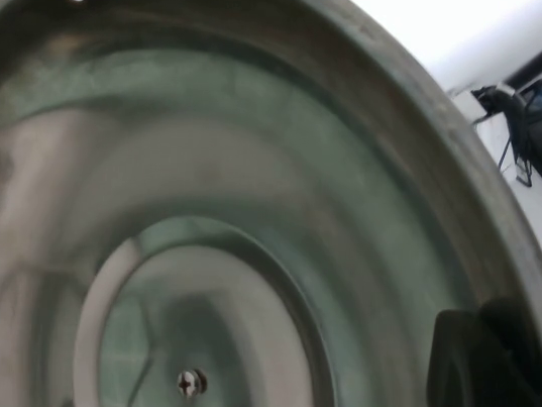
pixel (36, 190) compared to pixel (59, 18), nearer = pixel (59, 18)
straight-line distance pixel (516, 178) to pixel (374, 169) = 46.2 inches
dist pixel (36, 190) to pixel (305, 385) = 4.4 inches
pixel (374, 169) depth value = 6.1 inches
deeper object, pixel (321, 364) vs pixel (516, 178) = pixel (516, 178)
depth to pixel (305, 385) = 7.6 inches
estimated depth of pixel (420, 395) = 6.2 inches
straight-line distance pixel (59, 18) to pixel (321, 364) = 5.0 inches
